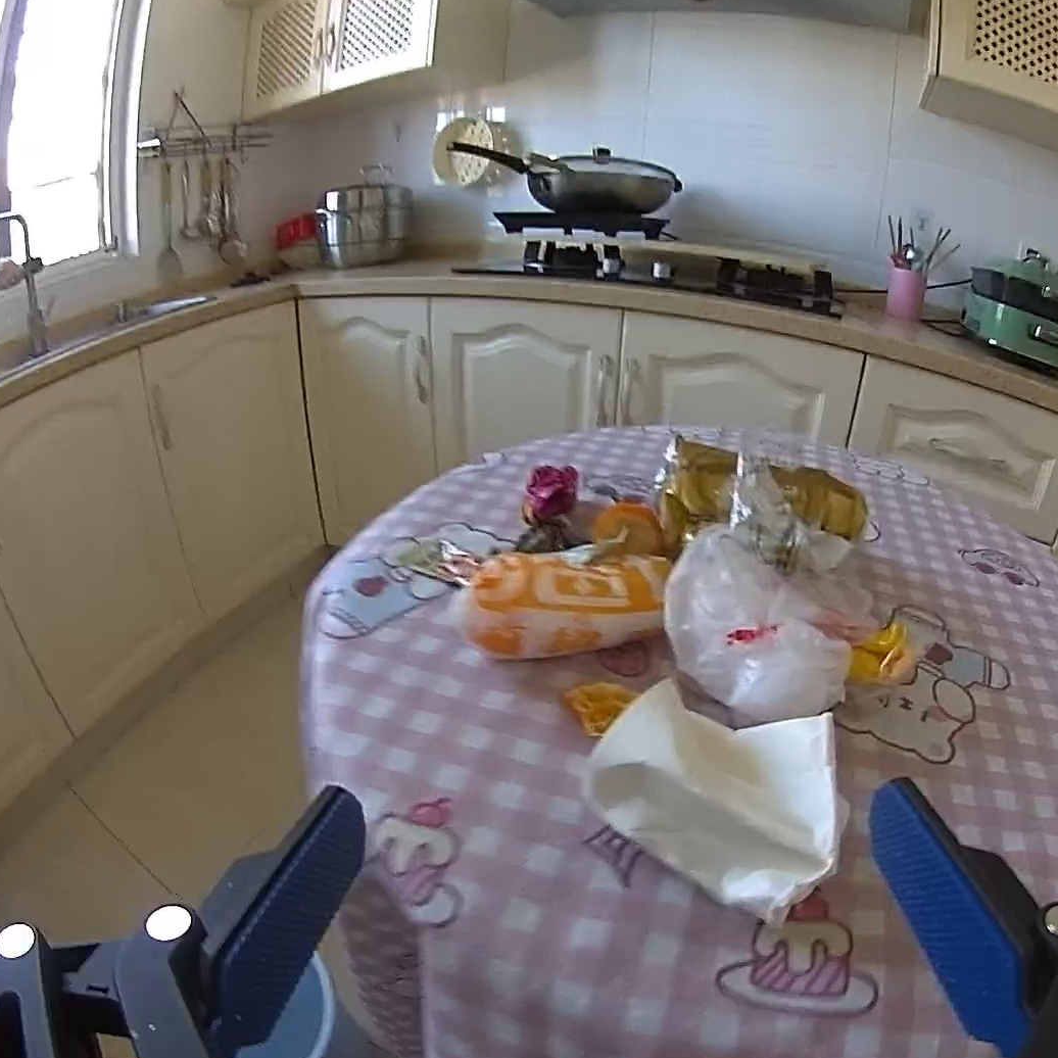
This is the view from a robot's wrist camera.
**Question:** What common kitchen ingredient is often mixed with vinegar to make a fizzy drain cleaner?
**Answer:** Baking soda

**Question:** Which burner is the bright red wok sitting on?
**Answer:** The wok on the stove isn't bright red; it is dark metallic with a black handle.

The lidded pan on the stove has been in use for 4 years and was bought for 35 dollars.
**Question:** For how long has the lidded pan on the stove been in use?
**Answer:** 4 years

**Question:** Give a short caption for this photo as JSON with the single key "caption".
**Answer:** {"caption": "A gripper reaches toward a cluttered checked tablecloth in a sunny kitchen"}

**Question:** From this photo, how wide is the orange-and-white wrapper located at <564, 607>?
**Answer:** 47 millimeters.

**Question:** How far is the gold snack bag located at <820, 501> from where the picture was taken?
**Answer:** 352 millimeters.

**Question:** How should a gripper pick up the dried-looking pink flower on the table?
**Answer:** Gently, with a light grip

